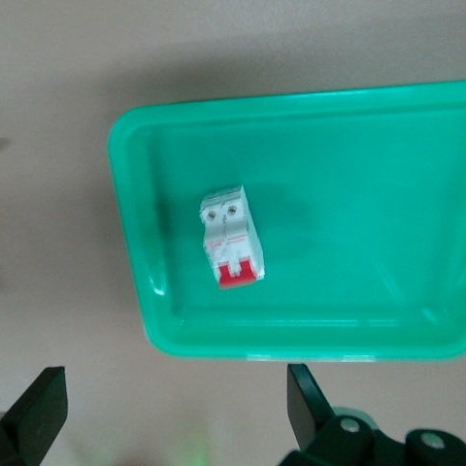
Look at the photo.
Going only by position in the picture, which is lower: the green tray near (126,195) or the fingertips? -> In the picture, the fingertips appear lower than the green tray near (126,195).
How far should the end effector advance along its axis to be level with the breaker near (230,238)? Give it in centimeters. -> 13.8 cm from the fingertips.
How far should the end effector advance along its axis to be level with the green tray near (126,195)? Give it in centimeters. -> 17.7 cm from the fingertips.
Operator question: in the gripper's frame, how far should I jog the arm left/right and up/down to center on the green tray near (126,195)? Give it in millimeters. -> The gripper should go 53 mm to the left and 74 mm up.
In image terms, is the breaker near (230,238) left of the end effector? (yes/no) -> No.
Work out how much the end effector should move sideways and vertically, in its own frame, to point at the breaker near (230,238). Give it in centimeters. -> The in-plane displacement from the gripper axis to the breaker near (230,238) amounts to 3.5 cm to the right and 4.1 cm up.
